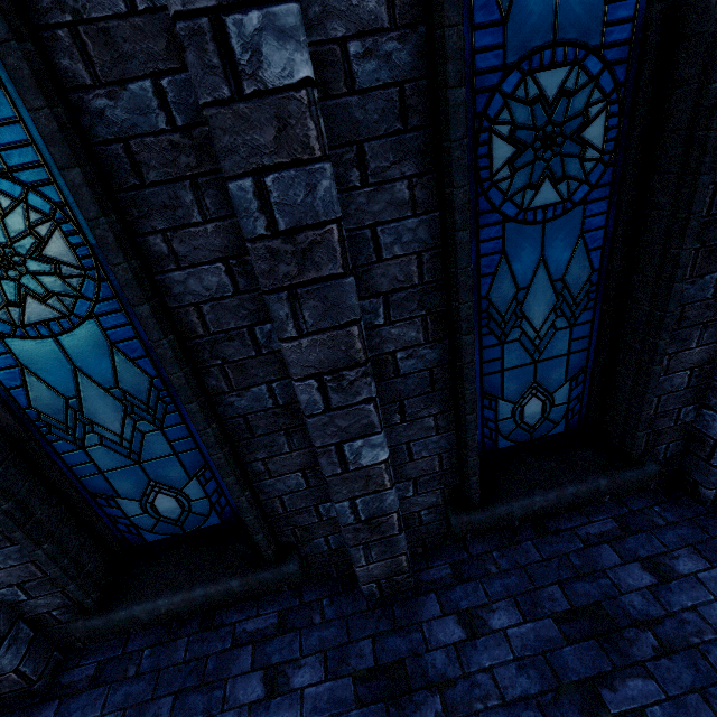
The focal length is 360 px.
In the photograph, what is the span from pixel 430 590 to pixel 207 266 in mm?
2946

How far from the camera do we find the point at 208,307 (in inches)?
75.5

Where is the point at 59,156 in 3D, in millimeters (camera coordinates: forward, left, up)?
(1431, 1191, 807)

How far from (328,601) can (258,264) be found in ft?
9.31

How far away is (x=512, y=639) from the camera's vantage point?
8.38 feet

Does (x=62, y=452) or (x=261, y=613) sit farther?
(x=261, y=613)

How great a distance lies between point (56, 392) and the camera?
88.3 inches

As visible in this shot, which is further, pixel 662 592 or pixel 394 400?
pixel 662 592

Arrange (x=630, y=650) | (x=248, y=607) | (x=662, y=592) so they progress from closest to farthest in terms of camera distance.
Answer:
(x=630, y=650)
(x=662, y=592)
(x=248, y=607)

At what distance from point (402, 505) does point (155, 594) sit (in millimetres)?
2017

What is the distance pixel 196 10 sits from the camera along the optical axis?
1.19 m

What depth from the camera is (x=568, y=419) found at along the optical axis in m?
3.07

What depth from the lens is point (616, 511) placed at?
3209 millimetres

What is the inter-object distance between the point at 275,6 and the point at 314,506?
2775 mm

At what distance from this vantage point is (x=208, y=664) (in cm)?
277

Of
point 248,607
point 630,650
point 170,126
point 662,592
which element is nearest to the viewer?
point 170,126

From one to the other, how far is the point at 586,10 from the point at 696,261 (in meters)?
1.58

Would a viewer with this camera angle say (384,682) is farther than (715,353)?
No

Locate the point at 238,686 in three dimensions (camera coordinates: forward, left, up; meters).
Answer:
(2.62, 0.88, -2.39)

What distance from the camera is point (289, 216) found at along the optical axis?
153cm

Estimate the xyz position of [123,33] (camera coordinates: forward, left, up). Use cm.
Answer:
(139, 91, 126)

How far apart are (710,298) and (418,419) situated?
7.00 feet

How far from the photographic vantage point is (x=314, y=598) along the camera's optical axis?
10.00ft
